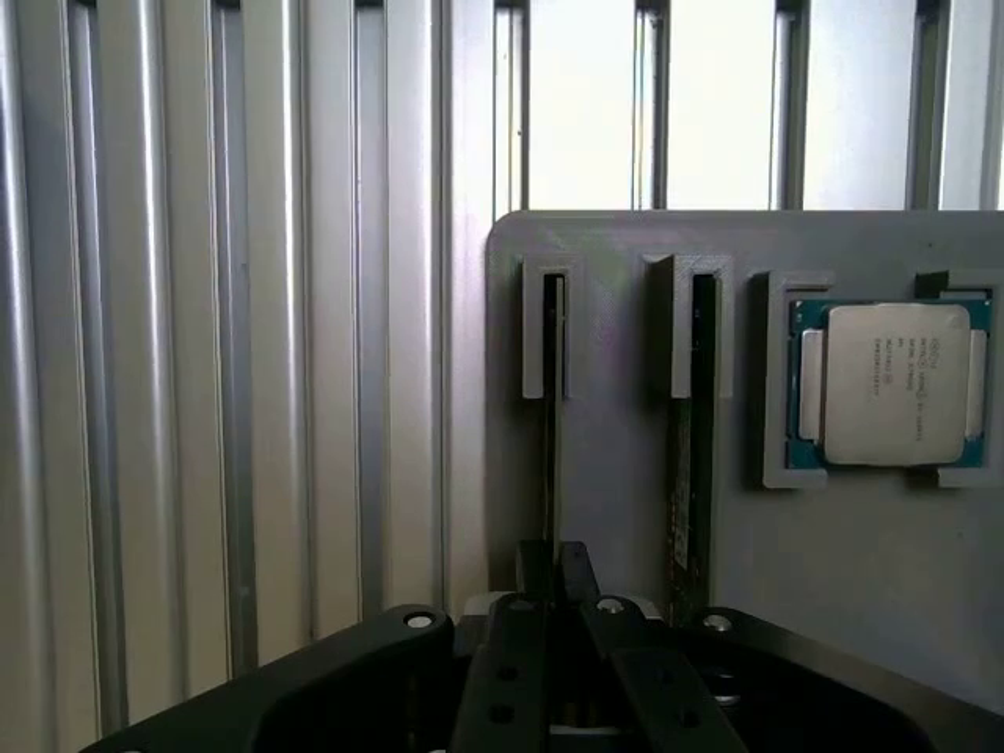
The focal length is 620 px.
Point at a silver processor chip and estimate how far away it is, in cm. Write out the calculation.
Position in the image: (898, 356)
Endpoints: (892, 464), (899, 303)
Span in pixels = √((899 - 892)² + (464 - 303)²) = 161 px
Real span ≈ 4.2 cm
Distance = focal length · real span / span in pixels = 620 · 4.2 / 161 = 16.2 cm
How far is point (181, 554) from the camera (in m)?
0.18
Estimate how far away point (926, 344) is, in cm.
15.6
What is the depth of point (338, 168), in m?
0.18
